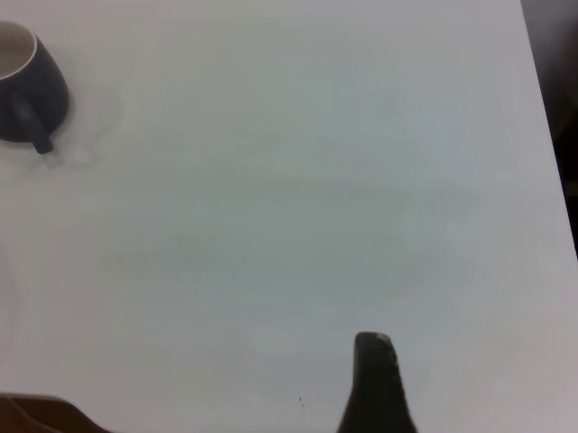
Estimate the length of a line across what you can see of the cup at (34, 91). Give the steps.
Actual size ≈ 10.3 cm
Edges: (34, 34), (34, 144)
Size in pixels = 144 − 34 = 110 px
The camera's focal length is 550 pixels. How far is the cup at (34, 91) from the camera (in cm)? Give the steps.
Distance from the camera = focal length × actual size / size in pixels = 550 × 10.3 / 110 = 51.5 cm
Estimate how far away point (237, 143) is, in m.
0.576
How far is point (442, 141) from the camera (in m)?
0.582
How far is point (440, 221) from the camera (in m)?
0.536
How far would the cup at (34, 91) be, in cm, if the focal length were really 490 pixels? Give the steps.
Distance from the camera = focal length × actual size / size in pixels = 490 × 10.3 / 110 = 45.9 cm
